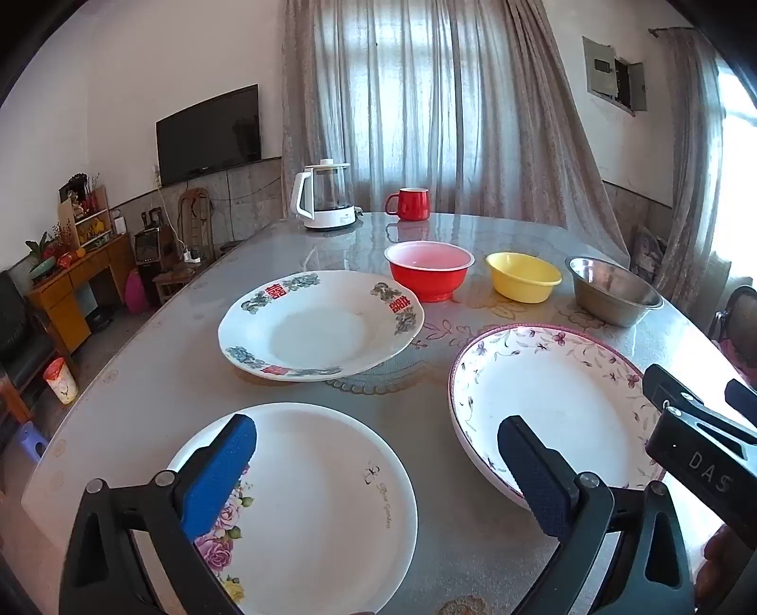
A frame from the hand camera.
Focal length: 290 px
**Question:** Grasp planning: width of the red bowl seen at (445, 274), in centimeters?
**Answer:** About 9.1 cm

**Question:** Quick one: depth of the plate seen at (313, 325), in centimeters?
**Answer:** About 30.7 cm

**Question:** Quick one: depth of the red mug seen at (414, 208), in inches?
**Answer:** About 28.5 in

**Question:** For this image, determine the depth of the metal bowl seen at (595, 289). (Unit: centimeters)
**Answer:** About 29.2 cm

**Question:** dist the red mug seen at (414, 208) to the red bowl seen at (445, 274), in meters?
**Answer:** About 0.475 m

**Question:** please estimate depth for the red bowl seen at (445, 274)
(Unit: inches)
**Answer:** About 12.9 in

